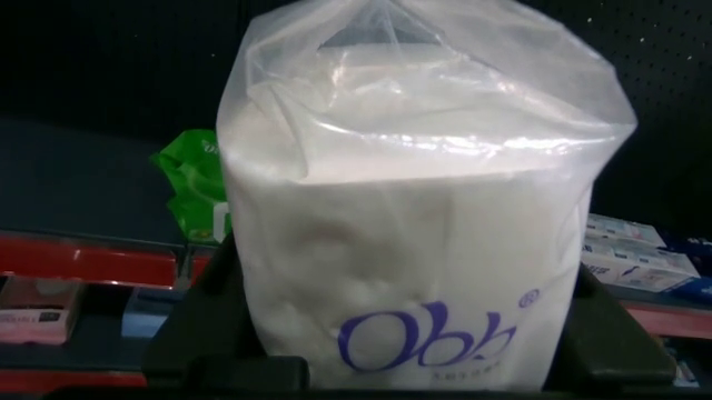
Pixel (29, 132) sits 0.40 meters from the camera.
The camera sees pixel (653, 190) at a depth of 0.72 meters.
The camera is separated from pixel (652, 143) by 0.66 meters.
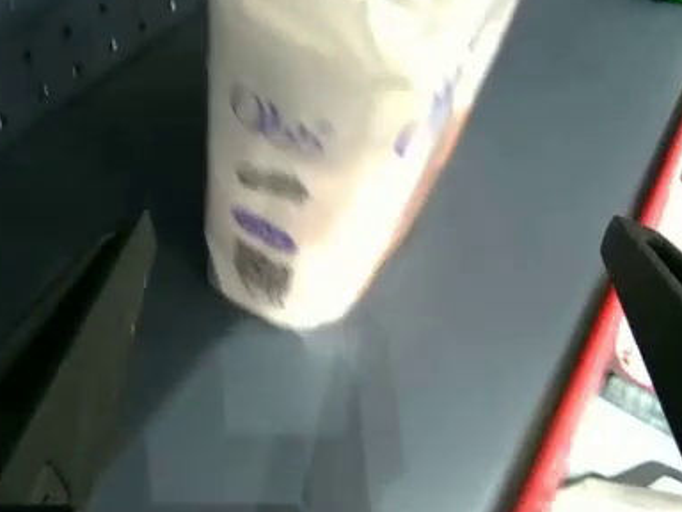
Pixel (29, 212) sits 0.29 meters from the camera.
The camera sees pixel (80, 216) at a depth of 0.29 meters.
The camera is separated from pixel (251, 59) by 0.14 meters.
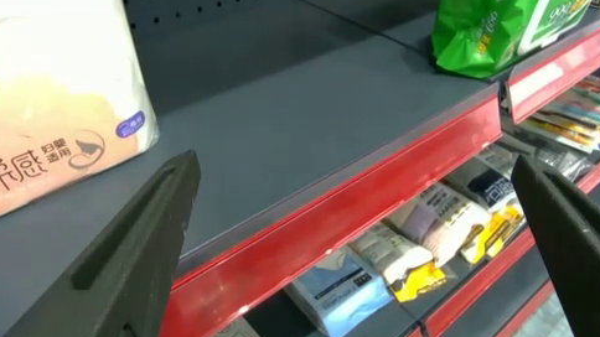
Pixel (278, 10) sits 0.51 meters from the camera.
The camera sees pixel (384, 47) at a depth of 0.42 meters.
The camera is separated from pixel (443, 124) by 0.32 meters.
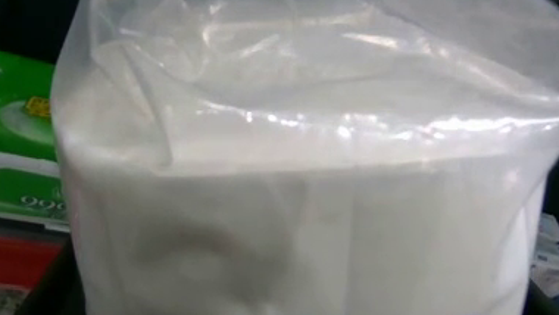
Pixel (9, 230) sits 0.31 meters from the camera.
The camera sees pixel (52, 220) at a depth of 0.31 meters.
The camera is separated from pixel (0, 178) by 0.27 meters.
